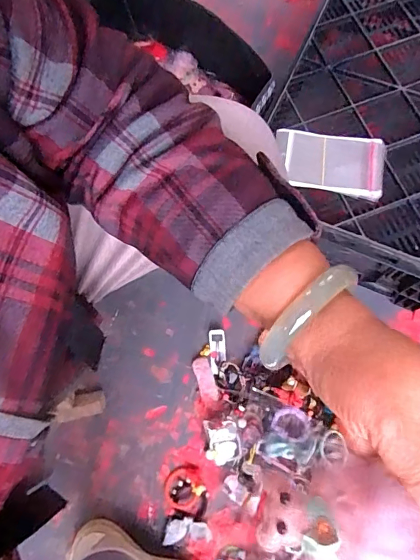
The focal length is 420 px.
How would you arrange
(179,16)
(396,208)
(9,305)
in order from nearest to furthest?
1. (9,305)
2. (396,208)
3. (179,16)

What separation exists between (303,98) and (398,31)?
0.253 m

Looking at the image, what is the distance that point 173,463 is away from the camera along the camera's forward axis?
2.413ft

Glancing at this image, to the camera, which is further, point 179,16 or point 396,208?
point 179,16

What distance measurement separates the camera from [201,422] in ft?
2.451

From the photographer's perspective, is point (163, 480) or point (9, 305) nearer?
point (9, 305)

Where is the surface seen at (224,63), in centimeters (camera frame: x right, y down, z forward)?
(2.7, -40.4, 74.5)

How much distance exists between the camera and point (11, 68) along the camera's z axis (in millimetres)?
204

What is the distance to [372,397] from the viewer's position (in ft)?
0.657

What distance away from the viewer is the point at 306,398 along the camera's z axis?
2.258 feet

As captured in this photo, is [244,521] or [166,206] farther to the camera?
[244,521]

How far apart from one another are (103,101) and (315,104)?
517 mm

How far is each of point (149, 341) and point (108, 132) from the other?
570 mm

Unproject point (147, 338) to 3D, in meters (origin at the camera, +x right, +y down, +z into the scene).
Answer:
(-0.110, 0.102, 0.792)

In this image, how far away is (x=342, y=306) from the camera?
0.727 feet

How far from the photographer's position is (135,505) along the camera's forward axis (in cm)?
72.8

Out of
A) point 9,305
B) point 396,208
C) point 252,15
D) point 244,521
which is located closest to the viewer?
point 9,305

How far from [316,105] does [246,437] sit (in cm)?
55.0

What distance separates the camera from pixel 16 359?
0.245 meters

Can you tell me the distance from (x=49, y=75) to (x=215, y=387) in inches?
23.96

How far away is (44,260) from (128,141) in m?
0.089

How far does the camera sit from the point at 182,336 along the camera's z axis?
785 millimetres

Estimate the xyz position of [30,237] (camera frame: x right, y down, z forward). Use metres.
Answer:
(-0.102, -0.025, 0.245)
